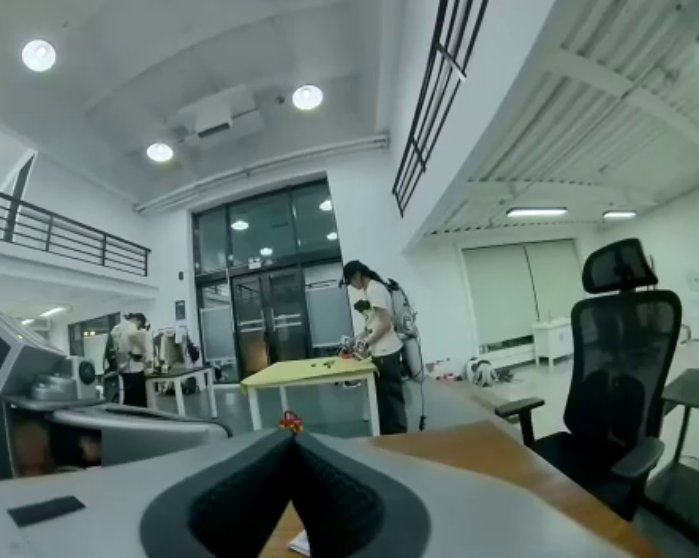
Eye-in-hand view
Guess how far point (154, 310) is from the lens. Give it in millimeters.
approximately 4417 millimeters
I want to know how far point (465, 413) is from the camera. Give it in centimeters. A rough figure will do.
approximately 235 centimeters
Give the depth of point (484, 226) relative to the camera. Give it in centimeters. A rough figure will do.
approximately 467 centimeters
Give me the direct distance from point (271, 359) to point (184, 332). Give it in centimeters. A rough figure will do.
approximately 201 centimeters
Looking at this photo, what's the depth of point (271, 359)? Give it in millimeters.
approximately 4619 millimeters
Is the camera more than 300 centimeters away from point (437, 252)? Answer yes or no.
yes
